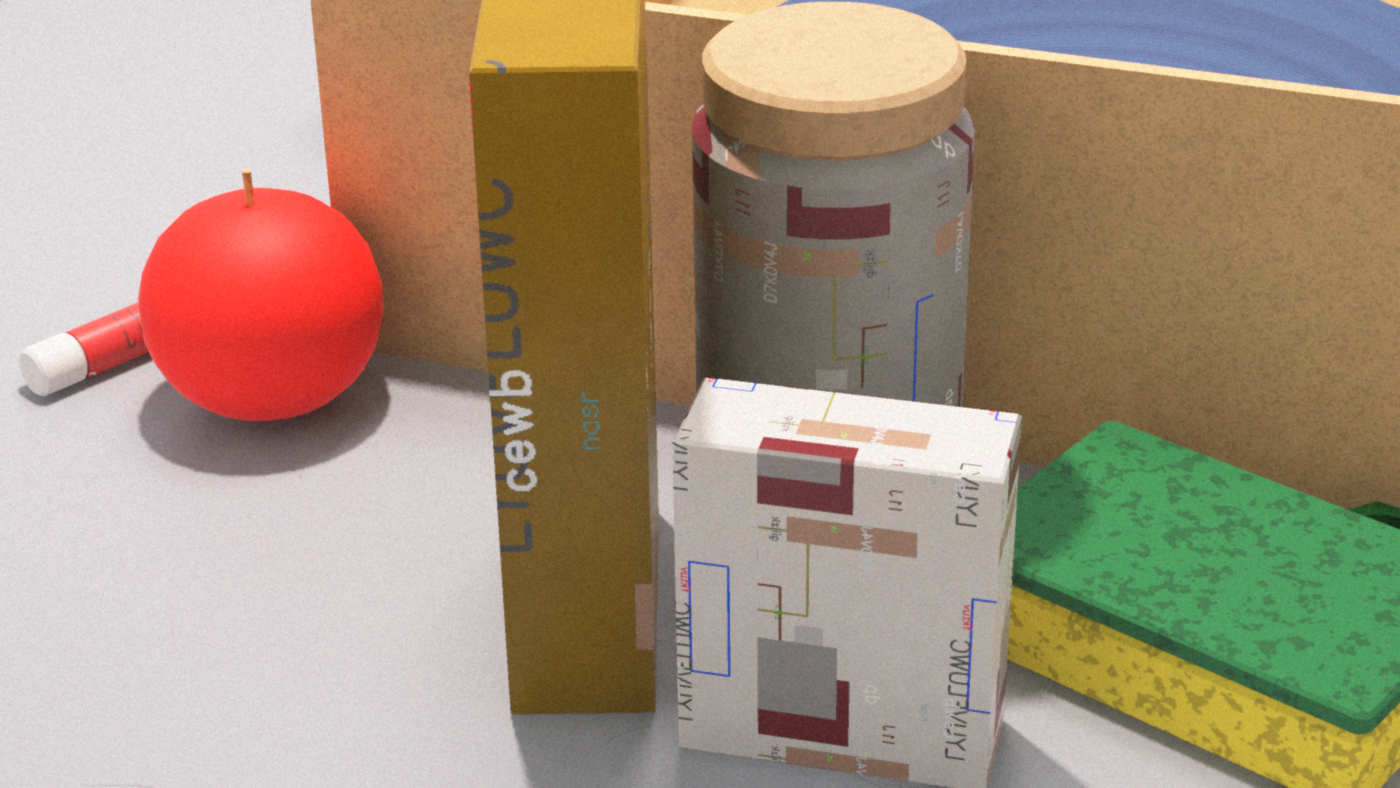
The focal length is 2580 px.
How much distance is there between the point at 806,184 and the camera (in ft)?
1.962

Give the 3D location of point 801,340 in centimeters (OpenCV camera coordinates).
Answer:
(2.4, -1.3, 61.9)

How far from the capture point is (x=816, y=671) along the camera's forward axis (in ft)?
1.913

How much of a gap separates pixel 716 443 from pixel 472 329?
20.5 centimetres

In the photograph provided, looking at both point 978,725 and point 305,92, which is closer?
point 978,725

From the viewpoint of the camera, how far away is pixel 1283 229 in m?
0.648

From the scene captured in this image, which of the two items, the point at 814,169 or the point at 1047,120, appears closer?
the point at 814,169

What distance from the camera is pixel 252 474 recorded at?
2.328 ft

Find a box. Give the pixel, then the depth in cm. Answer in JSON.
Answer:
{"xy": [844, 580], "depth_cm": 56.8}

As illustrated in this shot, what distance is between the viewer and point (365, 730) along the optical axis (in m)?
0.613

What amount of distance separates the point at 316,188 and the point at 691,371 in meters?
0.190

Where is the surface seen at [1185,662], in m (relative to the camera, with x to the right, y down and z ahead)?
(0.112, 0.062, 0.594)

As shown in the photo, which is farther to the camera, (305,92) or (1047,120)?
(305,92)

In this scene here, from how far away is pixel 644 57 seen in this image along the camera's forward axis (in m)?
0.596

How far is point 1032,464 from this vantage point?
2.323 ft

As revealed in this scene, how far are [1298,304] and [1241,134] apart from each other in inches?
1.91

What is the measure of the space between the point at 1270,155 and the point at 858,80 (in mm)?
112

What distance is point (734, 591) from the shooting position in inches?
22.73
